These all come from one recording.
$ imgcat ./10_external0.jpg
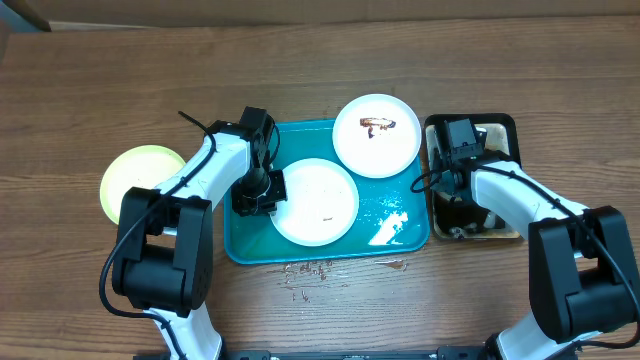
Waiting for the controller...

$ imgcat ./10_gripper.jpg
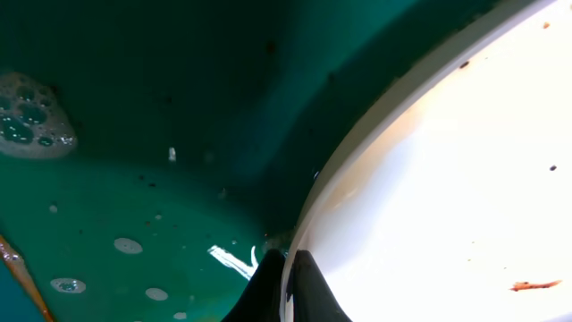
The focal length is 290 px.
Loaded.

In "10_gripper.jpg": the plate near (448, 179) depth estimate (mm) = 90
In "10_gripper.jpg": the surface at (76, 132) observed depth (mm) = 72
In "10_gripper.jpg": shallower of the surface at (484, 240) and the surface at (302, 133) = surface at (302, 133)
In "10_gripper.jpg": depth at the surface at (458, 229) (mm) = 103
